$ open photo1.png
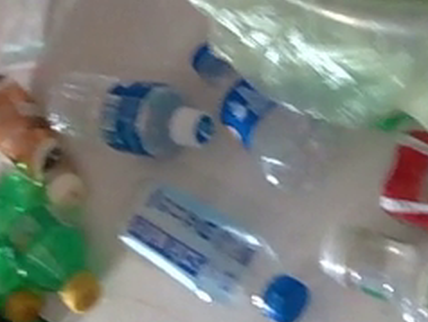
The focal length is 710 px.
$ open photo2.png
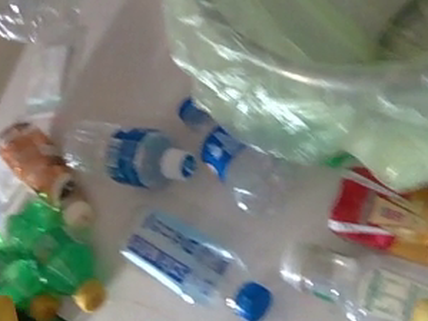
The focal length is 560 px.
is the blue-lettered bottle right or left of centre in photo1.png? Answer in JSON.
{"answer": "left"}

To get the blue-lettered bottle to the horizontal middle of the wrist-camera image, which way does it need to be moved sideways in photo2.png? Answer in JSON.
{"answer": "right"}

